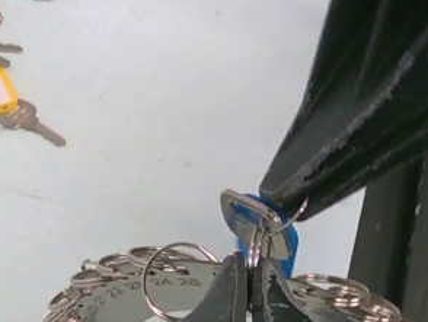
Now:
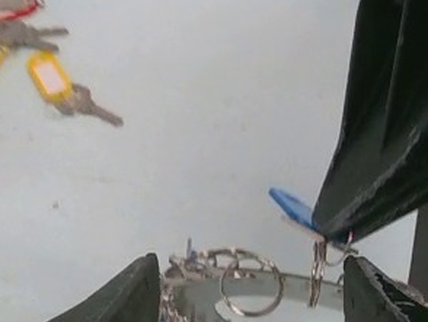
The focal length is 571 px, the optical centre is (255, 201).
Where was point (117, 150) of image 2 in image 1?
[55, 169]
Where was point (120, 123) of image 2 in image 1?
[62, 143]
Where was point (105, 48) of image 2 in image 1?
[58, 71]
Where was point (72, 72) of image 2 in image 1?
[20, 87]
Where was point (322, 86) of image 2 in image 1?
[268, 137]
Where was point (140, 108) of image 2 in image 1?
[85, 132]
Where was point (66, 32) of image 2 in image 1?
[20, 50]
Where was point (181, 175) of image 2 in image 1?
[118, 202]
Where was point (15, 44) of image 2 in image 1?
out of view
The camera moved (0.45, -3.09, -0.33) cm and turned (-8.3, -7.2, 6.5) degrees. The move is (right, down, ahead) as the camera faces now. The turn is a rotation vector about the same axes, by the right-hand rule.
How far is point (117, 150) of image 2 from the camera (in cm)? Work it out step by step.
Match in image 1: (55, 169)
Lens distortion: small
With the camera's turn undone = (55, 169) rotated by (8.3, 7.2, -6.5) degrees = (123, 106)
Parallax in y = 106 − 150 = -44 px
Pixels from centre = 106 − 201 = -95 px
Depth = (focal length × move down − pixels from centre × move ahead) ÷ parallax = (571 × (-3.09) − (-95) × (-0.33)) ÷ (-44) = (-1764.39 − 31.35) ÷ (-44) = -1795.74 ÷ (-44) = 40.8 cm
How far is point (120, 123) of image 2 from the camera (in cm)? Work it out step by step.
Match in image 1: (62, 143)
Lens distortion: small
With the camera's turn undone = (62, 143) rotated by (8.3, 7.2, -6.5) degrees = (126, 79)
Parallax in y = 79 − 123 = -44 px
Pixels from centre = 79 − 201 = -122 px
Depth = (focal length × move down − pixels from centre × move ahead) ÷ parallax = (571 × (-3.09) − (-122) × (-0.33)) ÷ (-44) = (-1764.39 − 40.26) ÷ (-44) = -1804.65 ÷ (-44) = 41.0 cm
